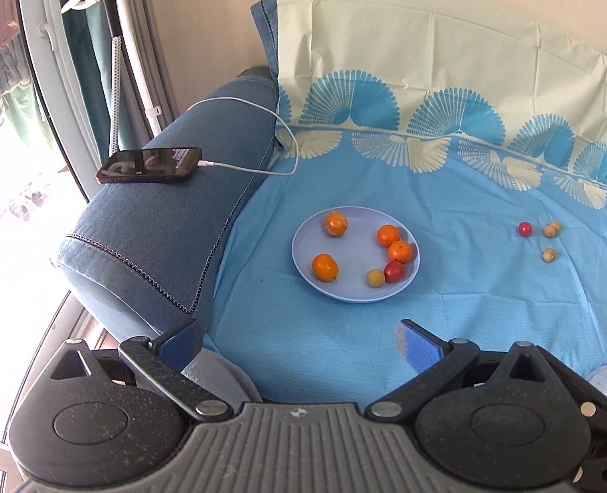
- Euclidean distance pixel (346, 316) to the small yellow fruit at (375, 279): 6.9 centimetres
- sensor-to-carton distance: Carton not visible
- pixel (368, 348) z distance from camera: 35.8 centimetres
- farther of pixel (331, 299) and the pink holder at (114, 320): Not visible
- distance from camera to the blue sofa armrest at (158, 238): 32.7 centimetres
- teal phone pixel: Not found
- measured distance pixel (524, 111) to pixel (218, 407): 89.6 centimetres
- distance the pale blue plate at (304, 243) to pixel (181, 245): 19.5 centimetres
